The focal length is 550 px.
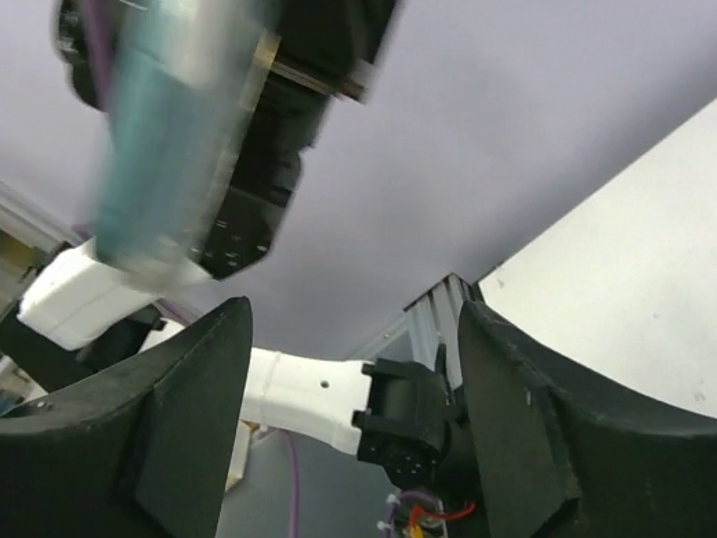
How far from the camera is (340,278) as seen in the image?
750 mm

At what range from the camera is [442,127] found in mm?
633

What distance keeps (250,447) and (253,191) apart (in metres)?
0.701

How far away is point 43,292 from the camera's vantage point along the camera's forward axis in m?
0.380

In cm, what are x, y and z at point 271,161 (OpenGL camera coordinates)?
(-4.4, 5.5, -27.5)

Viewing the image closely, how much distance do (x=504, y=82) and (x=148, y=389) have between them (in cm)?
60.2

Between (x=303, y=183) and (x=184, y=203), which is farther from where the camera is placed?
(x=303, y=183)

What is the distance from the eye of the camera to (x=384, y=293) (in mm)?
766

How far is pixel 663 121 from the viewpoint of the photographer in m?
0.634

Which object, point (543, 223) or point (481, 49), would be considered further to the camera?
point (543, 223)

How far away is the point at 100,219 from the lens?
0.099 m

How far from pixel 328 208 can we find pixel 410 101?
16.8 centimetres

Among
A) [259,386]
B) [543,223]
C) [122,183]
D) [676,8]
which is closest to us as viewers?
[122,183]

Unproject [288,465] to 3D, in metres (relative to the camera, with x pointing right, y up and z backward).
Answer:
(-0.098, -0.273, -0.772)

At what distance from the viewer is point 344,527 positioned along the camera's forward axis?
0.616 metres

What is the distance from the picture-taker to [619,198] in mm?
587

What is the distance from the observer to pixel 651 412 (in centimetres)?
7.6

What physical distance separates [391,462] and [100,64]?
0.354m

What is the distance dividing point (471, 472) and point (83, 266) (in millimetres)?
359

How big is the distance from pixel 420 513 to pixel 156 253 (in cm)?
48.8

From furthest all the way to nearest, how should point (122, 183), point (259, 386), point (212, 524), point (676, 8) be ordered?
point (676, 8), point (259, 386), point (212, 524), point (122, 183)

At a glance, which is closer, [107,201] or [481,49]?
[107,201]

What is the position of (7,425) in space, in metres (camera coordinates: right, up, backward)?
(-0.042, -0.018, -0.065)
